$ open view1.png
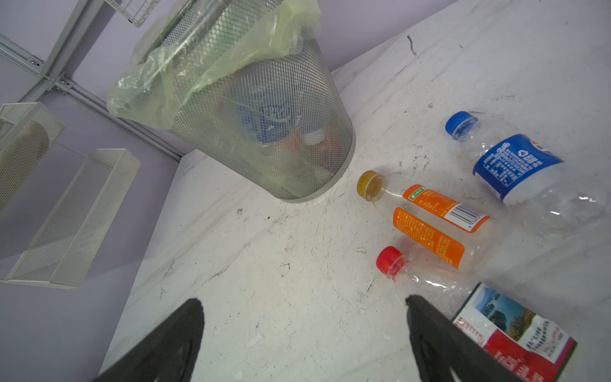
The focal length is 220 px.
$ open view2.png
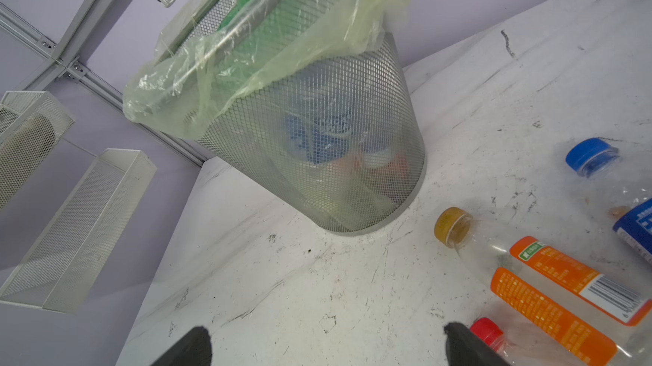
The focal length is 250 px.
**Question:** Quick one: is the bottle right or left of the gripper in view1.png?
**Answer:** Right.

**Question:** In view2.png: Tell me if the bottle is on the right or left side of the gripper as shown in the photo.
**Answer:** Right.

